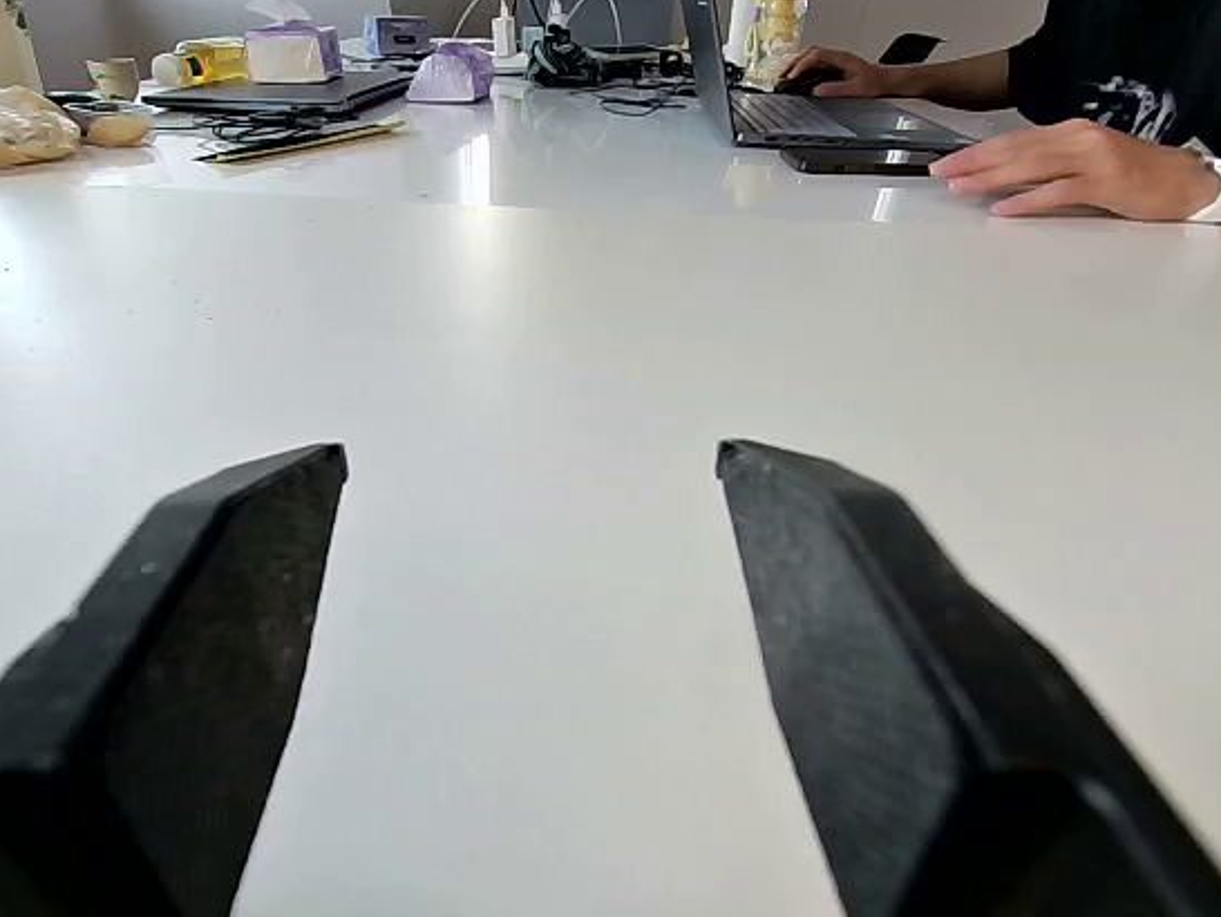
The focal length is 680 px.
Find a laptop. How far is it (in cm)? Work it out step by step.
Location: (354, 90)
Edge pixels: (165, 109), (407, 88)
Size in the image = √((407 - 165)² + (109 - 88)²) = 243 px
Physical size ≈ 27.9 cm
Distance = focal length · physical size / size in the image = 680 · 27.9 / 243 = 78.1 cm
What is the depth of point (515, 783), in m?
0.128
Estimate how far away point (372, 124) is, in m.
0.682
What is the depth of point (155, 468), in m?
0.207
